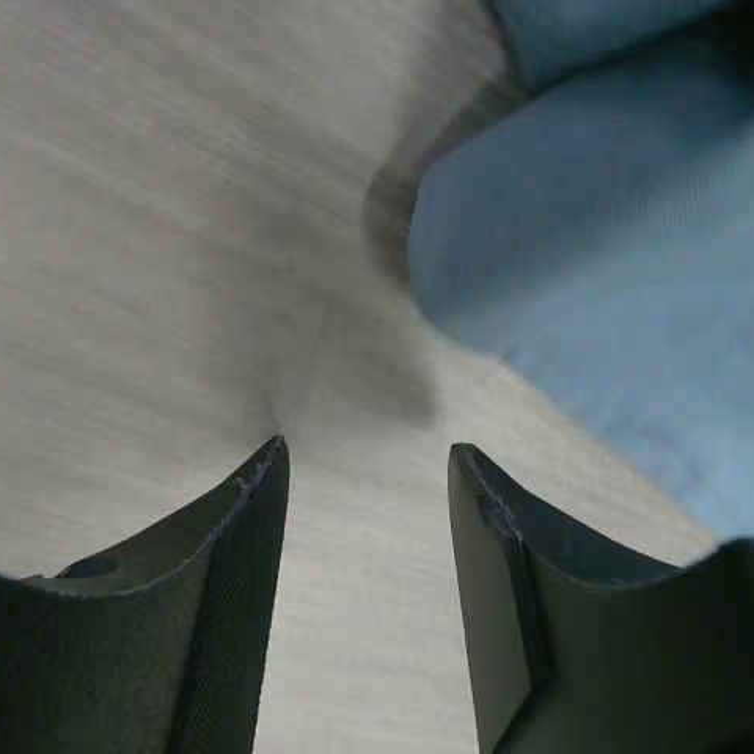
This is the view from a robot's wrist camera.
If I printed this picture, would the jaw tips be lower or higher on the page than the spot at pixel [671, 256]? In the picture, the jaw tips appear lower than the spot at pixel [671, 256].
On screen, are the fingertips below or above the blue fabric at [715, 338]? In the shot, the fingertips are below the blue fabric at [715, 338].
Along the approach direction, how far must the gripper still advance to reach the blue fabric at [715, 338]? Around 3.5cm forward.
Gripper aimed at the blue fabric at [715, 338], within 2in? no
